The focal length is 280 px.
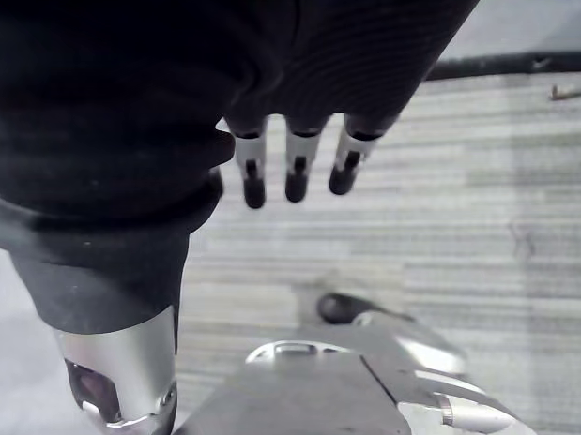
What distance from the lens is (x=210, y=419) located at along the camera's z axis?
0.341 feet

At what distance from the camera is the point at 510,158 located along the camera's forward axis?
0.559 metres

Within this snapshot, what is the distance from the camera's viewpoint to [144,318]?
63 millimetres

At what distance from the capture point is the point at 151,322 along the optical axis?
0.214 feet

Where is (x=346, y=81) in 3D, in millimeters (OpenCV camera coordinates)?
(14, -34, 74)

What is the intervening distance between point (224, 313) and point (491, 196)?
1.890 feet

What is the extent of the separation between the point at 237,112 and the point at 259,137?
5.1cm

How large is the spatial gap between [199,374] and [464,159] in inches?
27.22

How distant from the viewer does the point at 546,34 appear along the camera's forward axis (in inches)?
20.18

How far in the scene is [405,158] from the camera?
59.5 cm

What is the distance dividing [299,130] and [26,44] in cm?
8.4

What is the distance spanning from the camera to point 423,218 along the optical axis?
565 millimetres

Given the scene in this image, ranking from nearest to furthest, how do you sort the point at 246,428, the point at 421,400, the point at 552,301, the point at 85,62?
the point at 85,62 → the point at 246,428 → the point at 421,400 → the point at 552,301

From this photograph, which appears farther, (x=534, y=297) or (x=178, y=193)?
(x=534, y=297)

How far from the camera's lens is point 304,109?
84 millimetres

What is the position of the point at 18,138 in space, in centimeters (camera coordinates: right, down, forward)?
(-3.5, -1.0, 3.6)

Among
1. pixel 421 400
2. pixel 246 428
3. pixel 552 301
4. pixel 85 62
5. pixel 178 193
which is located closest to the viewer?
pixel 85 62

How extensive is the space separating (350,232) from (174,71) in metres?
0.565

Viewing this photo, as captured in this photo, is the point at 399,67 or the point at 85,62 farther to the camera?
the point at 399,67

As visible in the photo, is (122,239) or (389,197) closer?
(122,239)

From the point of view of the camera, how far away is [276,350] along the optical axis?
9.61 inches

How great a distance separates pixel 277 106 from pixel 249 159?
0.196 feet

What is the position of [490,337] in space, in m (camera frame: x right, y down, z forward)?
(0.350, 0.212, 0.502)
